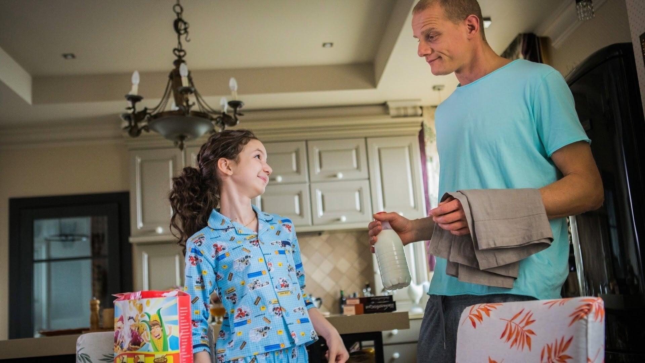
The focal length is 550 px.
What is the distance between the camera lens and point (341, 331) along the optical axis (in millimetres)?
2117

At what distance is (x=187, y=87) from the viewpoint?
2.45m

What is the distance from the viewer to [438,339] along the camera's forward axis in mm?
1115

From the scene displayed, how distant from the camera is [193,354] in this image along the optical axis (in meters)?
1.14

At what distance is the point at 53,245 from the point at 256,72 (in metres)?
2.04

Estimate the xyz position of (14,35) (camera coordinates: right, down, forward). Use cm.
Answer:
(-191, -91, 344)

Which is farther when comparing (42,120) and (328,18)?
(42,120)

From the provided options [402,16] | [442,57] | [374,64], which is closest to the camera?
[442,57]

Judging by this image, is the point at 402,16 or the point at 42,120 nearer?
the point at 402,16

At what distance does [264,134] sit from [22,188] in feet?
6.47

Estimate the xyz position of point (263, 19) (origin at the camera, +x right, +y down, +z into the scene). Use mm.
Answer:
(-365, -1000, 3420)

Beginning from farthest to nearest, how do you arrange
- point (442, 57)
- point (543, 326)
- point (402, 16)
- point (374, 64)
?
1. point (374, 64)
2. point (402, 16)
3. point (442, 57)
4. point (543, 326)

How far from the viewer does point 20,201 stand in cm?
434

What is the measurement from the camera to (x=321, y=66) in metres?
4.18

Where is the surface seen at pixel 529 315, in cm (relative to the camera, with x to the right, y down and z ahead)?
(32, 21, 85)

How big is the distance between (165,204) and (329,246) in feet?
4.39

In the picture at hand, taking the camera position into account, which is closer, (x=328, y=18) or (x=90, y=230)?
(x=328, y=18)

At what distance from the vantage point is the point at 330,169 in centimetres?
429

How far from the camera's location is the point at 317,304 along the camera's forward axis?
4.23m

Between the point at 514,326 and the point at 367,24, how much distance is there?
2971mm

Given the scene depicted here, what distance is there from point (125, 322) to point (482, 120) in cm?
73

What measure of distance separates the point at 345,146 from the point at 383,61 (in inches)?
31.4

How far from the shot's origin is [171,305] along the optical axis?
0.83 metres
